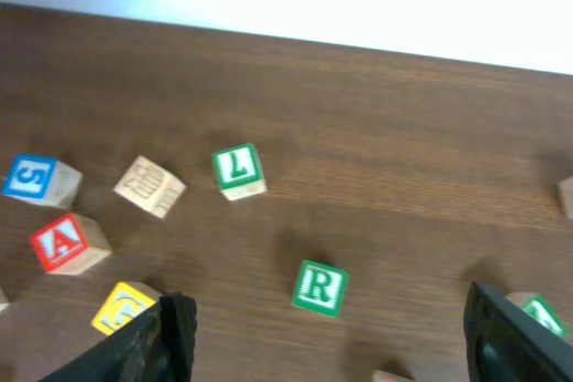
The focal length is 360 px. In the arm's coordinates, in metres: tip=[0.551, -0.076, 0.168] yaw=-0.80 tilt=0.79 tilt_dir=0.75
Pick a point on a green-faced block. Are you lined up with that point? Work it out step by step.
Green-faced block: at (319, 295)
Spot straight below the gripper: (311, 310)
Offset right in the image ≈ 0.005 m
Offset up in the image ≈ 0.009 m
Image right, in the arm's axes = (cos(yaw), sin(yaw)) = (cos(-0.80), sin(-0.80)) = (0.697, -0.717)
Image up, in the arm's axes = (-sin(yaw), cos(yaw)) = (0.717, 0.697)
Move = offset right × image right + offset up × image up = 0.005 × (0.697, -0.717) + 0.009 × (0.717, 0.697) = (0.010, 0.003) m
Target = tip + move = (0.551, -0.076) + (0.010, 0.003) = (0.561, -0.073) m
Distance to move = √(0.010² + 0.003²) = 0.010 m
Lined up (within 0.02 m)? 0.010 < 0.02, so yes
